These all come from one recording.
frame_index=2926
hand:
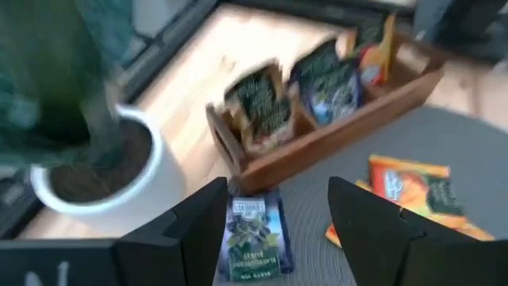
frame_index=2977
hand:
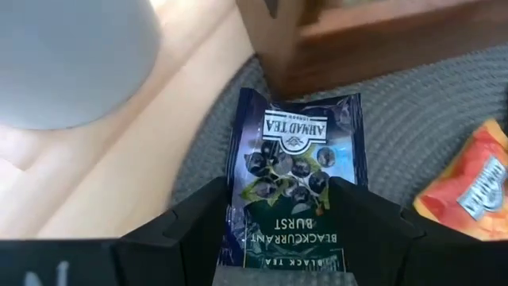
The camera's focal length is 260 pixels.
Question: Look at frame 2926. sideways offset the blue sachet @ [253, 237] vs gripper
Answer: Left by 1.3 cm

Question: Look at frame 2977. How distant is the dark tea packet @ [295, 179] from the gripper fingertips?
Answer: 0.8 cm

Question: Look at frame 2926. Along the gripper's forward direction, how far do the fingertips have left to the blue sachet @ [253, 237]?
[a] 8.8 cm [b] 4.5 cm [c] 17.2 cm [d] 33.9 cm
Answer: [a] 8.8 cm

